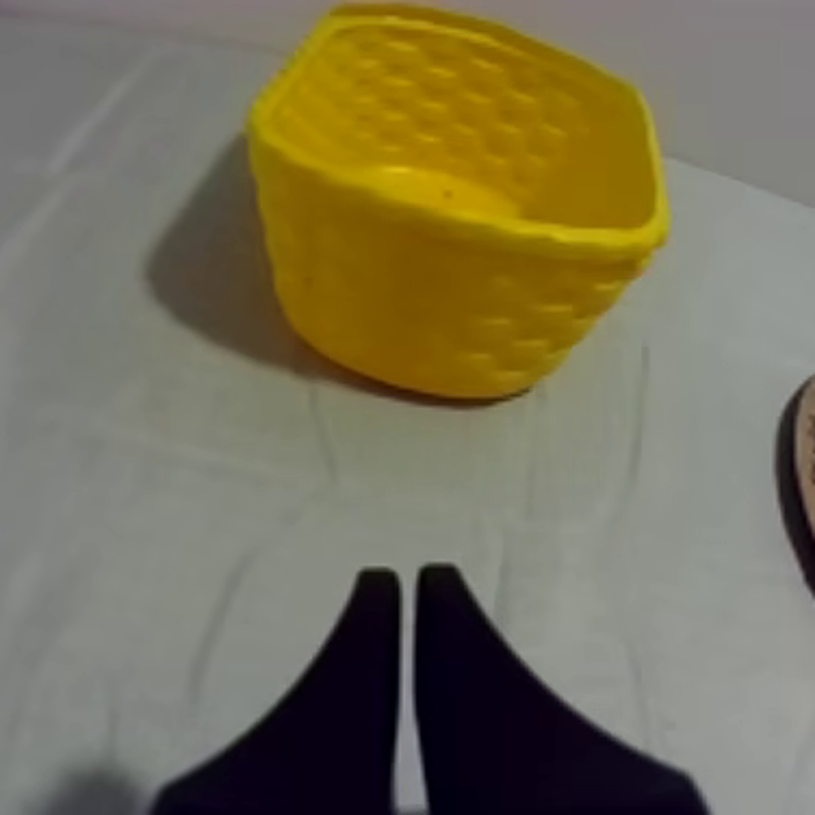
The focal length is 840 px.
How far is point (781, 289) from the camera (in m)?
0.57
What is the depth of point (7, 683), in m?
0.26
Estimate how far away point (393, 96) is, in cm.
49.9
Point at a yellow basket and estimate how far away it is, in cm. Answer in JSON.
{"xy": [430, 304], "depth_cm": 34.8}
